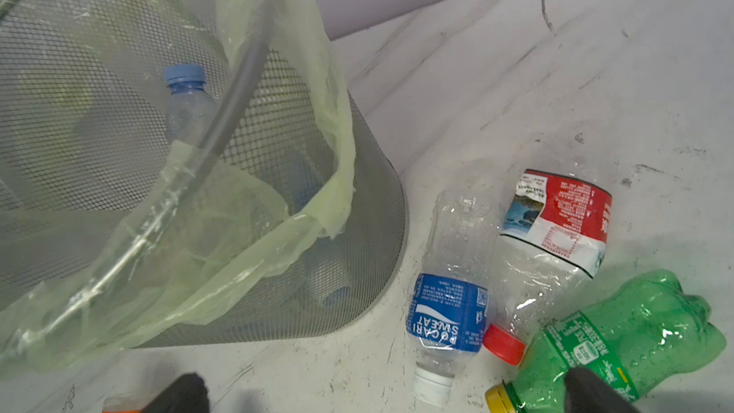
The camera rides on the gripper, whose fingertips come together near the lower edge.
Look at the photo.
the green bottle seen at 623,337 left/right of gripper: right
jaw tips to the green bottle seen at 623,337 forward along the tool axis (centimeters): 11.8
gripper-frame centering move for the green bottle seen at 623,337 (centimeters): right 16.0, down 11.3
